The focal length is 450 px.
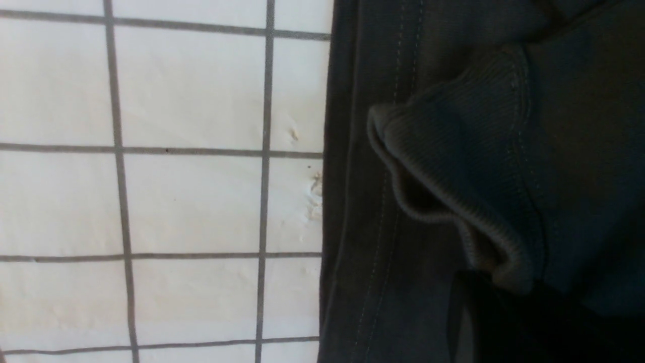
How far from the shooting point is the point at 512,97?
146 millimetres

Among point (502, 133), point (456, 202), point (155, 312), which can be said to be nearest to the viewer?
point (456, 202)

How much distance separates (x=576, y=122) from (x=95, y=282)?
17.7 cm

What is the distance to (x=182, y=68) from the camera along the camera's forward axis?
0.145 metres

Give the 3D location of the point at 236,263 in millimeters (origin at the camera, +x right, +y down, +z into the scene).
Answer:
(-33, 29, 172)

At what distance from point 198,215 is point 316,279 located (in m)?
0.052

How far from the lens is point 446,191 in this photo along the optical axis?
0.389ft

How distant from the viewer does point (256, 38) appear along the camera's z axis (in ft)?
0.477

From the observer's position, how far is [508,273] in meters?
0.109

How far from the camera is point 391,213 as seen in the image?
16.5cm

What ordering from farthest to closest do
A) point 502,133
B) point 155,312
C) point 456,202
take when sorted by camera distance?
point 155,312
point 502,133
point 456,202

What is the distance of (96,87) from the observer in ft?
0.469

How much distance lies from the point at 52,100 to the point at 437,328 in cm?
15.8

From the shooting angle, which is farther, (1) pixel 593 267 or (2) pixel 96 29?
(1) pixel 593 267

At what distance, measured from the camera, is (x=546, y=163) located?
0.154 meters

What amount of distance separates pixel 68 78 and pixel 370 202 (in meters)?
0.106

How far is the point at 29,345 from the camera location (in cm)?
17.0

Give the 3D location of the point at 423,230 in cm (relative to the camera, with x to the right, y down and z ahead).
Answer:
(3.7, 1.6, 16.9)

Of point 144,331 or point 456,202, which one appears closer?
point 456,202

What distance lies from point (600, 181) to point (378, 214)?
0.252 ft

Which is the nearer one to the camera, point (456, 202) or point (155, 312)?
point (456, 202)

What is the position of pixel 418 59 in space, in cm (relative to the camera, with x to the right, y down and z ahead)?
(3.1, -4.1, 14.8)

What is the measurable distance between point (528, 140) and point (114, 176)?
13.8cm
